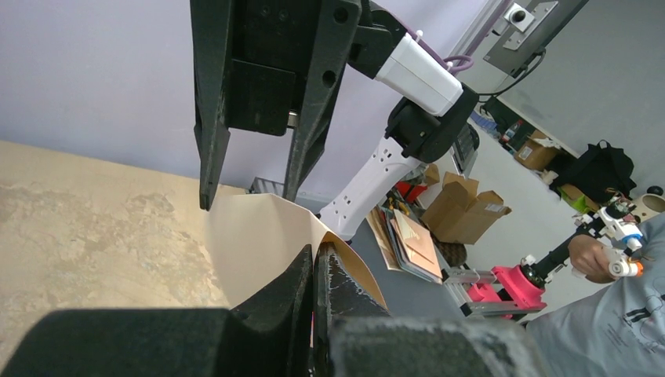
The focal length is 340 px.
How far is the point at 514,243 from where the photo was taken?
8.119 feet

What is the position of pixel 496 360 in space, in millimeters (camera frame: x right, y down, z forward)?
(15, 16, 31)

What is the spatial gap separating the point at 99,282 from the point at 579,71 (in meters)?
3.27

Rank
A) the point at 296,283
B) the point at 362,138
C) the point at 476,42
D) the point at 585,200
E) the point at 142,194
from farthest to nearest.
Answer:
the point at 585,200
the point at 362,138
the point at 476,42
the point at 142,194
the point at 296,283

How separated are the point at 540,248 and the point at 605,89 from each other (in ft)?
4.22

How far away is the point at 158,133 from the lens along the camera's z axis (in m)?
0.69

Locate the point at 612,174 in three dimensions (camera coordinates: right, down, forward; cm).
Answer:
(183.6, -11.2, 223.0)

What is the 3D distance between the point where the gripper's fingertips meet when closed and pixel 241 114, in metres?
0.11

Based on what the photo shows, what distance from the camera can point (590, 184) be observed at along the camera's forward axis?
2.31m

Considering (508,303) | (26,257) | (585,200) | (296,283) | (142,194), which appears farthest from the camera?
(585,200)

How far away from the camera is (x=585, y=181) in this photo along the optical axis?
7.658 ft

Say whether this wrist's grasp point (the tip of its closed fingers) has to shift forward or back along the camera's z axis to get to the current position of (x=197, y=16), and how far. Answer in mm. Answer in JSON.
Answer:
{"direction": "forward", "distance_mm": 20}

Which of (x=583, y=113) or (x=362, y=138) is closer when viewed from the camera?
(x=362, y=138)

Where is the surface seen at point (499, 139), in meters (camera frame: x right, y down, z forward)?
(1.422, -0.458, 2.955)

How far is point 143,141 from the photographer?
69.1 centimetres

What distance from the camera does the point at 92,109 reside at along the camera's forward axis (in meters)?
0.62

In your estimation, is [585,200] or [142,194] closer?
[142,194]

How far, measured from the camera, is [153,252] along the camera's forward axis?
0.56m

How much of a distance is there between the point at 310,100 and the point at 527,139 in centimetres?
301.5

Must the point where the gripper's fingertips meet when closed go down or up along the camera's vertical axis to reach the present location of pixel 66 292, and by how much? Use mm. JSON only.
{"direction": "down", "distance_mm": 111}

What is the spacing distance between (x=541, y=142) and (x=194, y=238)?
2706 millimetres

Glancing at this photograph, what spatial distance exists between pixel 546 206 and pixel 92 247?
103.59 inches

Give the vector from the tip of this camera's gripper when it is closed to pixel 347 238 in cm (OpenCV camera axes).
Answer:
(2.6, 6.1, 47.0)

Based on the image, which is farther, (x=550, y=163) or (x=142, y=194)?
(x=550, y=163)

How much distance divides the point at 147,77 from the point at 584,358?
123.6cm

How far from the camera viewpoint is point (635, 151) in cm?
226.2

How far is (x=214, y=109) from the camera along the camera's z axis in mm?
182
